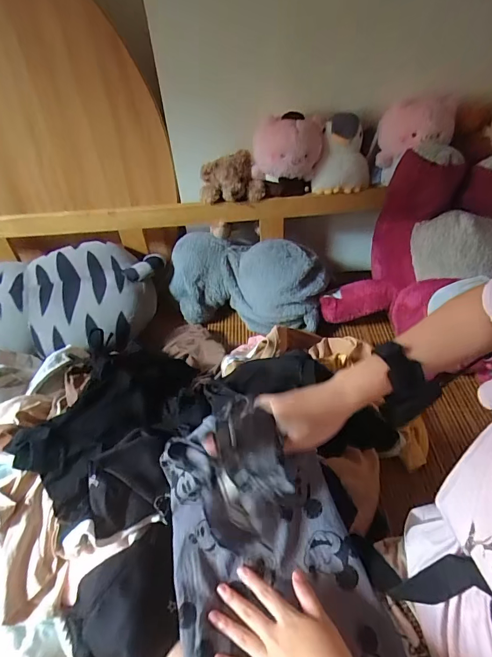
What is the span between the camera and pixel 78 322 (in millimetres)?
854

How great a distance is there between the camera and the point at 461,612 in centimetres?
36.8

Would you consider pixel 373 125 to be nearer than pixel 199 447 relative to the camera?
No

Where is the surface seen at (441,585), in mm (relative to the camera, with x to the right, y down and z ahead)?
(192, 252, 384)

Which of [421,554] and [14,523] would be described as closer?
[421,554]

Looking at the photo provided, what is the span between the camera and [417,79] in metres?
0.93

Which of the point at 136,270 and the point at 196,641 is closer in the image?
the point at 196,641

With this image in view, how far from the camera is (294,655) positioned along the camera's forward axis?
354mm

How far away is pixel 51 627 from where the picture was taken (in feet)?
1.62

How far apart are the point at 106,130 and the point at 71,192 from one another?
0.20 metres

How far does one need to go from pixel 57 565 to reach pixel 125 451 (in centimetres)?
15.6

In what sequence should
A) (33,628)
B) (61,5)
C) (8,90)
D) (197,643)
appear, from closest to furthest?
(197,643)
(33,628)
(61,5)
(8,90)

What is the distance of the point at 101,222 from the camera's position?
95.6 cm

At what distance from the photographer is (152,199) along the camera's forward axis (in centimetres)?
110.4

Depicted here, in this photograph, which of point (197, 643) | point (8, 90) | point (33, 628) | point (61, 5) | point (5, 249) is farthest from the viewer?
point (5, 249)

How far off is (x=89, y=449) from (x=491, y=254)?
2.589ft

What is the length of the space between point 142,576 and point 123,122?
2.980 feet

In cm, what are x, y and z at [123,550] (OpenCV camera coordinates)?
(-14.7, 26.6, 46.8)

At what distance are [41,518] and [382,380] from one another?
1.550ft

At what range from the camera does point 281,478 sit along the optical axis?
39.4 centimetres

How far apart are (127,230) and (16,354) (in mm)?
389

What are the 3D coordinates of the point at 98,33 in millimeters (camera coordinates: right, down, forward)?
(-298, -595, 787)

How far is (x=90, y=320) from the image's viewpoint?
857mm
